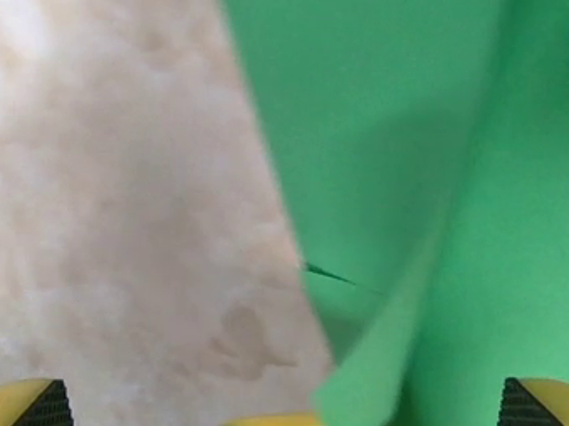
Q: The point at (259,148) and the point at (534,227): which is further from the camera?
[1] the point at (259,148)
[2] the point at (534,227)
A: 1
